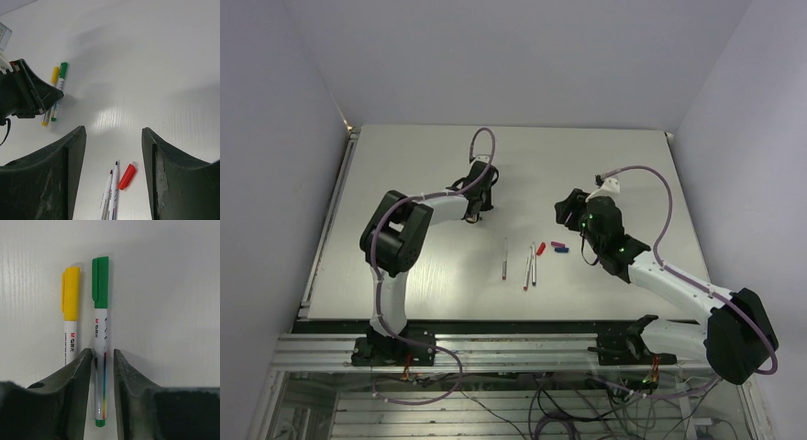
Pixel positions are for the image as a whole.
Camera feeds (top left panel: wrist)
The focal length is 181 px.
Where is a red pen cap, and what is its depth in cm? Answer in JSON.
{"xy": [126, 176], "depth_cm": 28.4}
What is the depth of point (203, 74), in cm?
28.7
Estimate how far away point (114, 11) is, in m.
0.411
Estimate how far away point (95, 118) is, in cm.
34.9
